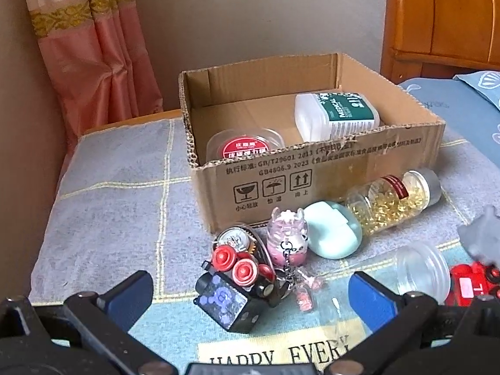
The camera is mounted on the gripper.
Question: If you rotated the image a half turn, which side of the pink toy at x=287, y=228 would the red toy car be on, right or left?
Answer: Left

Question: Nudging the red toy car so it sits nearer the image's vertical centre line means moving it which way, right or left?
Answer: Left

